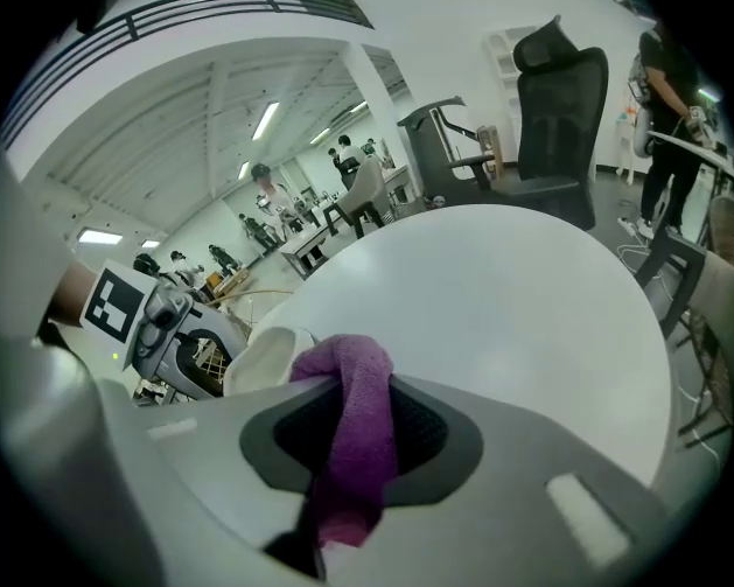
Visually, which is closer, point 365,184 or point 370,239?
point 370,239

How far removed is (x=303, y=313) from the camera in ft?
0.94

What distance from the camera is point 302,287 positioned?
0.35 meters

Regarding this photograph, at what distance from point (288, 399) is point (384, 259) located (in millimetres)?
244

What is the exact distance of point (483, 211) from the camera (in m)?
0.23

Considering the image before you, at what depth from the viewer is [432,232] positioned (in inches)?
10.48

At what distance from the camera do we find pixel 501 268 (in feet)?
0.53

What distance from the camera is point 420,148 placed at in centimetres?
142.2

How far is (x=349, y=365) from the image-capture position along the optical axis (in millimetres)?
86

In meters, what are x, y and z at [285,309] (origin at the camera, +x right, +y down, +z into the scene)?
(-0.160, 0.033, 0.327)

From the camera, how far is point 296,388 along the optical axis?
0.08 meters

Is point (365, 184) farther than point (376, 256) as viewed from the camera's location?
Yes

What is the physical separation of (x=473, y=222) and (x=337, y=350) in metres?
0.27

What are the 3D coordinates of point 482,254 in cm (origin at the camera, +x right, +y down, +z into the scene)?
(13.9, -4.6, 18.7)

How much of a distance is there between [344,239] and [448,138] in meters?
1.44

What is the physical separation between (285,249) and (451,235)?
153.9 cm

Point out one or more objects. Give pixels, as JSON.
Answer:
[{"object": "cloth", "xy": [355, 440]}, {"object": "black office chair", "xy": [552, 102]}, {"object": "mug", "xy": [264, 351]}]

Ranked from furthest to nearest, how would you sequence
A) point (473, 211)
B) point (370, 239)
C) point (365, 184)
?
point (365, 184)
point (370, 239)
point (473, 211)
